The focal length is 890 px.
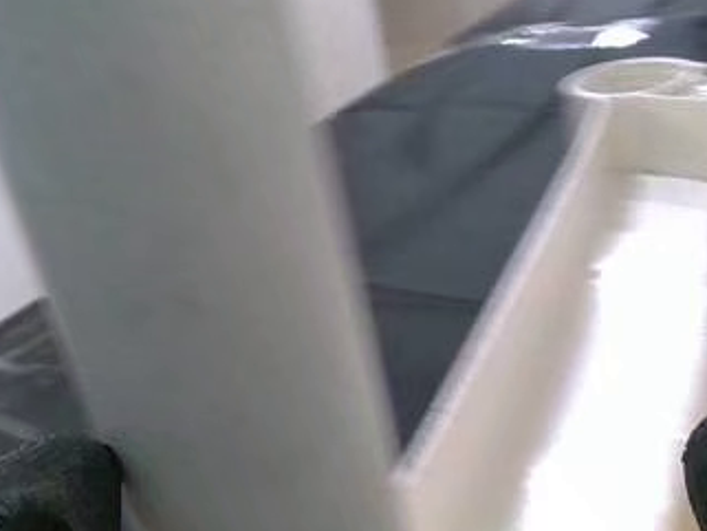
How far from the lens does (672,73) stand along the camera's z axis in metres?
0.396

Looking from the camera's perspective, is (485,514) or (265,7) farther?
(485,514)

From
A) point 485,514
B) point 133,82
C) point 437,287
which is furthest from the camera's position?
point 437,287

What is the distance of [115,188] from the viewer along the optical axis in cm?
8.4

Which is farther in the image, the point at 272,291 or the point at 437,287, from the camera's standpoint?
the point at 437,287

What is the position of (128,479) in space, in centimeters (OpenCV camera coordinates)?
(-2.5, 2.4, 9.8)

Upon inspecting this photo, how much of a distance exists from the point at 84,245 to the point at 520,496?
6.20 inches

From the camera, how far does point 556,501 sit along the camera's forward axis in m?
0.214

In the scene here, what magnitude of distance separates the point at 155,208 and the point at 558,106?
1.449ft

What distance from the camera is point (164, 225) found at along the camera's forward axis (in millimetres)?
85

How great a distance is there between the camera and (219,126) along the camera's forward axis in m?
0.085

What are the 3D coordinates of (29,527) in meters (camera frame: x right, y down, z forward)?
(-0.027, 0.022, 0.074)

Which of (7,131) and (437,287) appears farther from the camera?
(437,287)

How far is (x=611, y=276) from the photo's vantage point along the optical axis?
12.19 inches

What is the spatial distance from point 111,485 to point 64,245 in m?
0.025

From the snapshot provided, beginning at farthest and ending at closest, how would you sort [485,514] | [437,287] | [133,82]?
[437,287]
[485,514]
[133,82]

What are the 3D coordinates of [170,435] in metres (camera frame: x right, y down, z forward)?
(-0.019, 0.018, 0.093)

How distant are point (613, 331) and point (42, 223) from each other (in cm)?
21.9

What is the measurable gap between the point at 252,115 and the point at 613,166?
0.320 metres

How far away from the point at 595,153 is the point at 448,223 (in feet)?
0.215

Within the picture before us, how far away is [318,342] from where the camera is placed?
94 millimetres

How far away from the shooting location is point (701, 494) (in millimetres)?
98

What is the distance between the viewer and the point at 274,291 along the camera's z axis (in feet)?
0.296
